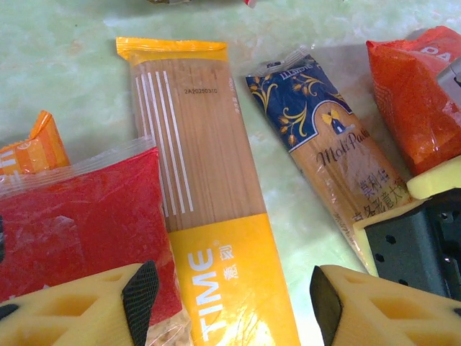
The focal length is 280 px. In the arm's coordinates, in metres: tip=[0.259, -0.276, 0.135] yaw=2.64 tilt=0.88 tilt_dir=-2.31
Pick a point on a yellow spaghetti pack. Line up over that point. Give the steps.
Yellow spaghetti pack: pixel (234, 292)
Spot straight below the gripper: (195, 265)
Gap right in the image ≈ 0.025 m
Gap up in the image ≈ -0.016 m
Image right, in the arm's axes = (cos(yaw), sin(yaw)) = (cos(2.64), sin(2.64)) = (-0.877, 0.481)
Image up, in the arm's axes = (-sin(yaw), cos(yaw)) = (-0.481, -0.877)
Move = gap right × image right + gap up × image up = 0.025 × (-0.877, 0.481) + (-0.016) × (-0.481, -0.877) = (-0.014, 0.026) m
Goal = tip + move = (0.259, -0.276) + (-0.014, 0.026) = (0.245, -0.250) m
Distance to move = √((-0.014)² + 0.026²) = 0.030 m
Lined up before the move (within 0.02 m)? 0.030 ≥ 0.02, so no
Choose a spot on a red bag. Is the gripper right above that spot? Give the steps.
Red bag: pixel (91, 223)
Spot straight below the gripper: (195, 265)
Gap right in the image ≈ -0.056 m
Gap up in the image ≈ 0.017 m
Image right, in the arm's axes = (cos(yaw), sin(yaw)) = (cos(2.64), sin(2.64)) = (-0.877, 0.481)
Image up, in the arm's axes = (-sin(yaw), cos(yaw)) = (-0.481, -0.877)
Move = gap right × image right + gap up × image up = -0.056 × (-0.877, 0.481) + 0.017 × (-0.481, -0.877) = (0.041, -0.042) m
Goal = tip + move = (0.259, -0.276) + (0.041, -0.042) = (0.300, -0.318) m
Distance to move = √(0.041² + (-0.042)²) = 0.059 m
Lined up (within 0.02 m)? 0.059 ≥ 0.02, so no
